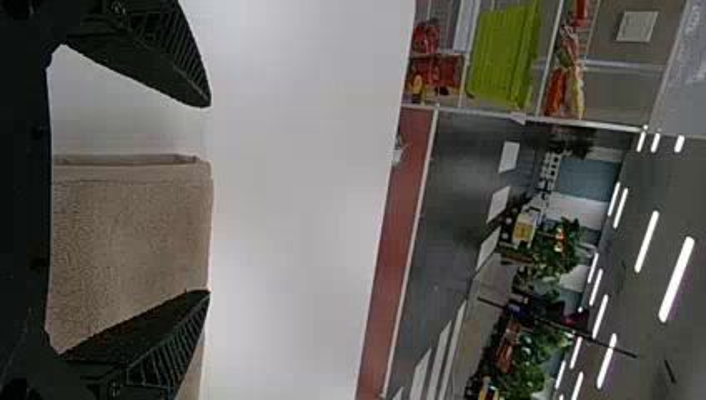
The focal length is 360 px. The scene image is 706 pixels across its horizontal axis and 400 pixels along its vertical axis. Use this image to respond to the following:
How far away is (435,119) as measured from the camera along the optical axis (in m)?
3.140

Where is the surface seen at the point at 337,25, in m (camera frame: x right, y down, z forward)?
(-0.018, -0.197, 0.410)

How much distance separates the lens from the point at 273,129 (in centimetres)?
36.9

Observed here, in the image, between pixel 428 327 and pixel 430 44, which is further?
pixel 428 327

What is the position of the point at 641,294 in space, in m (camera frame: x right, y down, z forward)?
(5.191, 1.723, 6.415)

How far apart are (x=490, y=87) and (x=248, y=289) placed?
1221 mm

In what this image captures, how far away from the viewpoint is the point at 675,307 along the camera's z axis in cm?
484.4

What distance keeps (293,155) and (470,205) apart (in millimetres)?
5005

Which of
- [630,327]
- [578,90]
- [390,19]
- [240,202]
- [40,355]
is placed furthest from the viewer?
[630,327]

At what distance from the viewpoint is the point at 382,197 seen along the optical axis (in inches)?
23.90

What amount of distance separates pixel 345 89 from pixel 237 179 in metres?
0.187

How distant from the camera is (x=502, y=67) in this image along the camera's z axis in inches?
50.73

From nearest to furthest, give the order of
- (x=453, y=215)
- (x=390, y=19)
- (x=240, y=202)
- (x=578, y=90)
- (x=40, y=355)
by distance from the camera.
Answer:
(x=40, y=355) < (x=240, y=202) < (x=390, y=19) < (x=578, y=90) < (x=453, y=215)

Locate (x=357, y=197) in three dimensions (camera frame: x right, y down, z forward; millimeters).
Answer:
(6, -1, 542)

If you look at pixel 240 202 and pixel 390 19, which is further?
pixel 390 19

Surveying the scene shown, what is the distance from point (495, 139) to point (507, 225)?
12.250 feet

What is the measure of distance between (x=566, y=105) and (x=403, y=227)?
2013 mm

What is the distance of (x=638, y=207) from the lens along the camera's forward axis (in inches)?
330.93

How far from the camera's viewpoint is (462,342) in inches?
278.42

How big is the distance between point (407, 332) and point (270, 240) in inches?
150.81

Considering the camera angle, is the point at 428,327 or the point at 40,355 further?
the point at 428,327

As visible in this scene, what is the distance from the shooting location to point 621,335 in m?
6.876

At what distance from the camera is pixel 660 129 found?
125.9 centimetres
